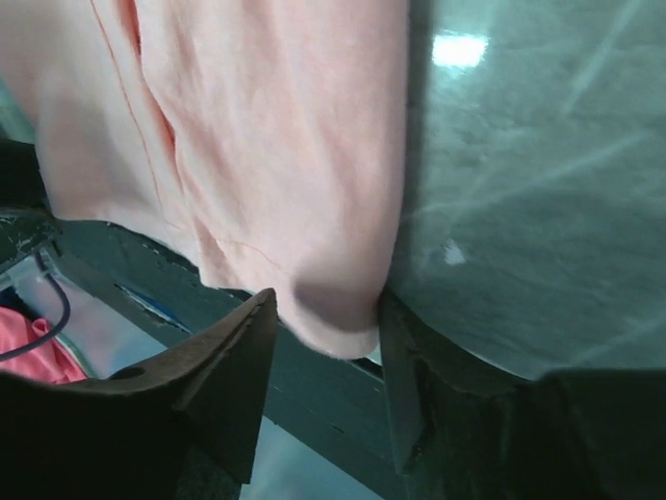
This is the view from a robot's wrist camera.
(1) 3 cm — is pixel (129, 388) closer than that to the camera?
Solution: nope
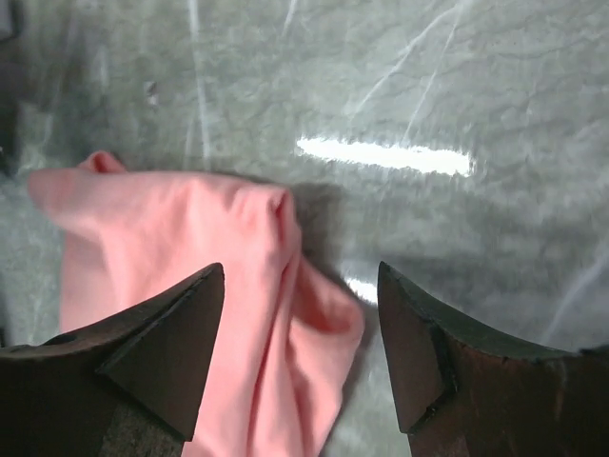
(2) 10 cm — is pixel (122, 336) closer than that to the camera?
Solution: yep
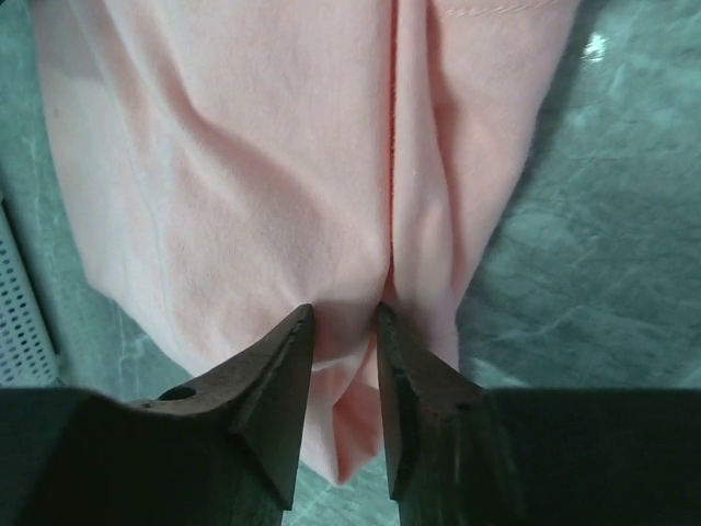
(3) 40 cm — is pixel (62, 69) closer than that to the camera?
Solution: yep
